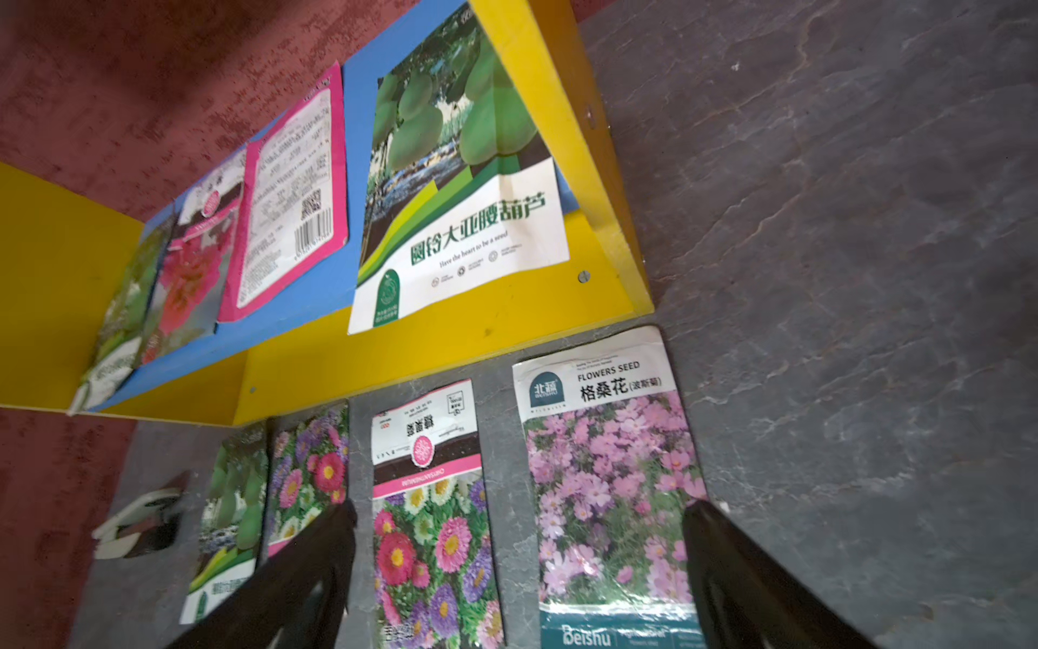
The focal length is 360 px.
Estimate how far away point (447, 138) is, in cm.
18.2
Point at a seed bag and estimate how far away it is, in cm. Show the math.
Pixel: (614, 469)
Opposite edges: (536, 501), (703, 483)
Span in the image = √((703 − 536)² + (501 − 483)²) = 168 px
Actual span ≈ 10.3 cm
Distance from the camera = focal length × actual span / span in the image = 360 × 10.3 / 168 = 22.1 cm
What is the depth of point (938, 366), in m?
0.18
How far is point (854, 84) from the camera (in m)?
0.24
